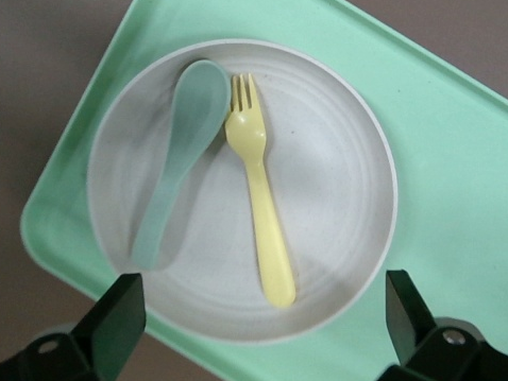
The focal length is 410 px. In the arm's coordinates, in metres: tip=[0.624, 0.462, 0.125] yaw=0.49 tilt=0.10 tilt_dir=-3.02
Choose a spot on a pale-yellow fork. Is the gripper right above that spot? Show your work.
Pale-yellow fork: at (257, 192)
Going straight down, the gripper lands at: (291, 203)
Offset right in the picture ≈ -0.020 m
Offset up in the picture ≈ 0.011 m
Picture right, in the arm's axes = (cos(yaw), sin(yaw)) = (cos(0.49), sin(0.49)) = (0.882, 0.471)
Picture up, in the arm's axes = (-sin(yaw), cos(yaw)) = (-0.471, 0.882)
Move = offset right × picture right + offset up × picture up = -0.020 × (0.882, 0.471) + 0.011 × (-0.471, 0.882) = (-0.023, 0.000) m
Target = tip + move = (0.624, 0.462) + (-0.023, 0.000) = (0.601, 0.462) m
Length of the move = √((-0.023)² + 0.000²) = 0.023 m
Lined up (within 0.02 m)? 0.023 ≥ 0.02, so no
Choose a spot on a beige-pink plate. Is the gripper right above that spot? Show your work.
Beige-pink plate: at (332, 192)
Going straight down, the gripper lands at: (291, 203)
Offset right in the picture ≈ 0.028 m
Offset up in the picture ≈ 0.008 m
Picture right, in the arm's axes = (cos(yaw), sin(yaw)) = (cos(0.49), sin(0.49)) = (0.882, 0.471)
Picture up, in the arm's axes = (-sin(yaw), cos(yaw)) = (-0.471, 0.882)
Move = offset right × picture right + offset up × picture up = 0.028 × (0.882, 0.471) + 0.008 × (-0.471, 0.882) = (0.021, 0.020) m
Target = tip + move = (0.624, 0.462) + (0.021, 0.020) = (0.645, 0.482) m
Length of the move = √(0.021² + 0.020²) = 0.029 m
Lined up (within 0.02 m)? 0.029 ≥ 0.02, so no
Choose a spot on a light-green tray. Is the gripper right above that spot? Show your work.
Light-green tray: at (481, 192)
Going straight down, the gripper lands at: (291, 203)
Offset right in the picture ≈ 0.126 m
Offset up in the picture ≈ 0.007 m
Picture right, in the arm's axes = (cos(yaw), sin(yaw)) = (cos(0.49), sin(0.49)) = (0.882, 0.471)
Picture up, in the arm's axes = (-sin(yaw), cos(yaw)) = (-0.471, 0.882)
Move = offset right × picture right + offset up × picture up = 0.126 × (0.882, 0.471) + 0.007 × (-0.471, 0.882) = (0.108, 0.066) m
Target = tip + move = (0.624, 0.462) + (0.108, 0.066) = (0.732, 0.528) m
Length of the move = √(0.108² + 0.066²) = 0.127 m
Lined up (within 0.02 m)? 0.127 ≥ 0.02, so no
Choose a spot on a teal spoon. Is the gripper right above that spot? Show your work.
Teal spoon: at (179, 150)
Going straight down, the gripper lands at: (291, 203)
Offset right in the picture ≈ -0.069 m
Offset up in the picture ≈ 0.040 m
Picture right, in the arm's axes = (cos(yaw), sin(yaw)) = (cos(0.49), sin(0.49)) = (0.882, 0.471)
Picture up, in the arm's axes = (-sin(yaw), cos(yaw)) = (-0.471, 0.882)
Move = offset right × picture right + offset up × picture up = -0.069 × (0.882, 0.471) + 0.040 × (-0.471, 0.882) = (-0.080, 0.003) m
Target = tip + move = (0.624, 0.462) + (-0.080, 0.003) = (0.544, 0.465) m
Length of the move = √((-0.080)² + 0.003²) = 0.080 m
Lined up (within 0.02 m)? 0.080 ≥ 0.02, so no
